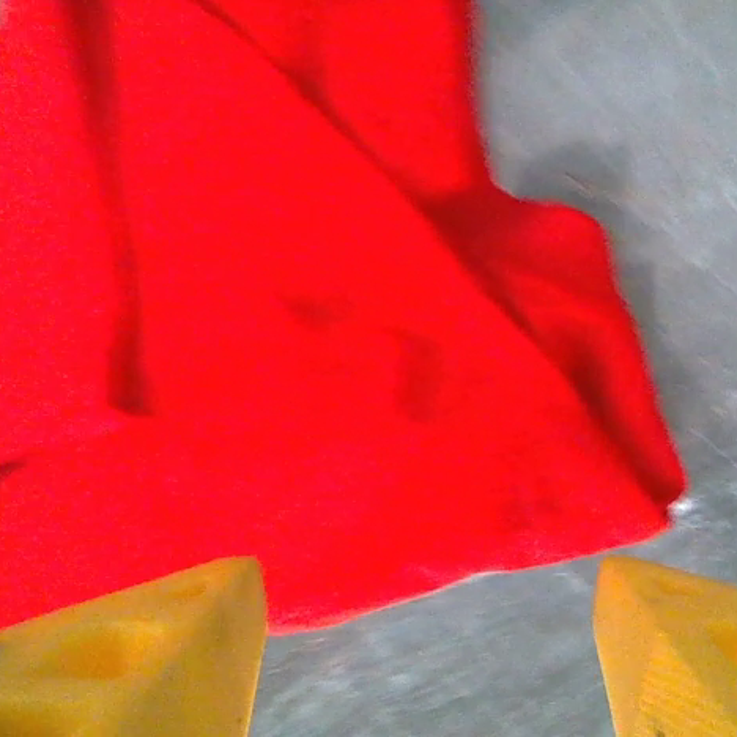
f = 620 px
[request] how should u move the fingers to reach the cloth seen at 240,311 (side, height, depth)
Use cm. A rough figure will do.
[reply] 6 cm to the left, 0 cm up, 10 cm forward
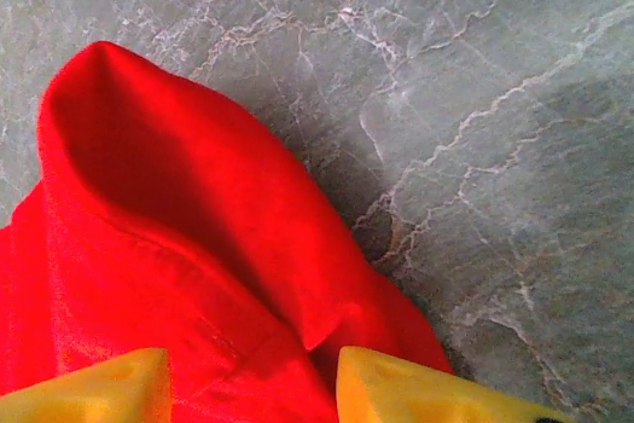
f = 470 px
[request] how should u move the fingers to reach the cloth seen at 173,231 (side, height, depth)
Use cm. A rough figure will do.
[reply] 2 cm to the left, 2 cm up, 2 cm forward
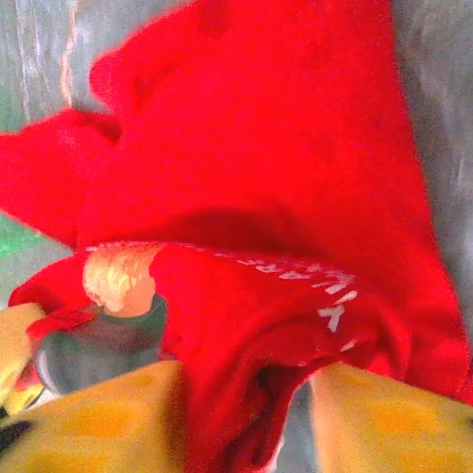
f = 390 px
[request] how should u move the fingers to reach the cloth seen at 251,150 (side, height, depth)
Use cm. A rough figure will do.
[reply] 0 cm to the right, 5 cm up, 4 cm forward
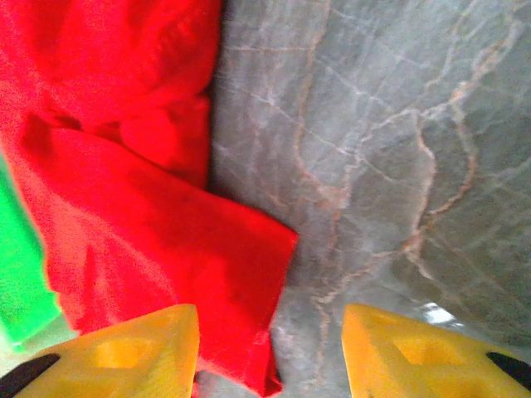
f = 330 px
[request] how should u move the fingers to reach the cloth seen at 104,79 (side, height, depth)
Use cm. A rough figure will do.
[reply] 5 cm to the left, 6 cm up, 4 cm forward
